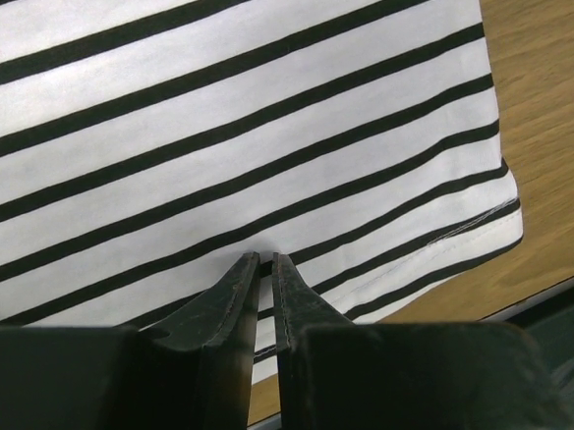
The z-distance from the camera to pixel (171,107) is 12.1 centimetres.
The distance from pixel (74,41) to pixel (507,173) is 16.9 centimetres.
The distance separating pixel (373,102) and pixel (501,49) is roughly 5.9 centimetres.
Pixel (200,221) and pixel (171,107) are 4.0 centimetres apart.
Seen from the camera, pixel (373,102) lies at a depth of 13.8 centimetres.
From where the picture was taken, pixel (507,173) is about 16.6 centimetres away.
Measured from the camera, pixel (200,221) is 13.6 centimetres away.
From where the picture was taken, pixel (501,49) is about 15.0 centimetres away.
